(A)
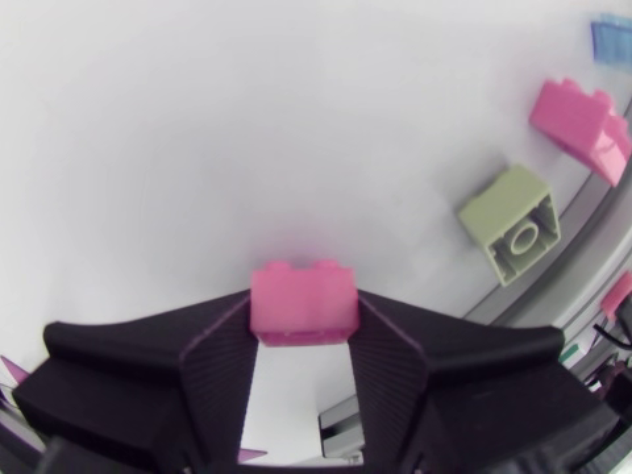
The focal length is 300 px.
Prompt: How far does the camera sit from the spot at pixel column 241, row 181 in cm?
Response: About 8.7 cm.

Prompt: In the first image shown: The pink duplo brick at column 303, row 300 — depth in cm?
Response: About 9.0 cm.

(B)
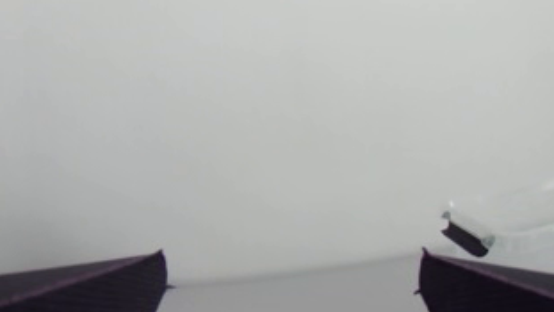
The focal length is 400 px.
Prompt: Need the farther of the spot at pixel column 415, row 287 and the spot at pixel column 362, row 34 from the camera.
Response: The spot at pixel column 362, row 34.

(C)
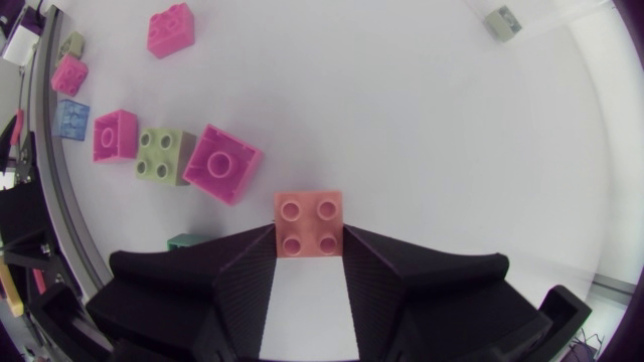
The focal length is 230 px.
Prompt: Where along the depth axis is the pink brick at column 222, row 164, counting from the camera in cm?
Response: About 11.3 cm.

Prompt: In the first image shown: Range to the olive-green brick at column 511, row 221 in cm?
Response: About 7.8 cm.

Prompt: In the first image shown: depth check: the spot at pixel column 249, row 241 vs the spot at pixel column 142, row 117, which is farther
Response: The spot at pixel column 249, row 241.

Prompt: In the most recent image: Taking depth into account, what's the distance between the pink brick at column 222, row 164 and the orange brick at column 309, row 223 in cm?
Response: About 5.4 cm.

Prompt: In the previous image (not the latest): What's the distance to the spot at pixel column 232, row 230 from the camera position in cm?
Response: About 81.3 cm.

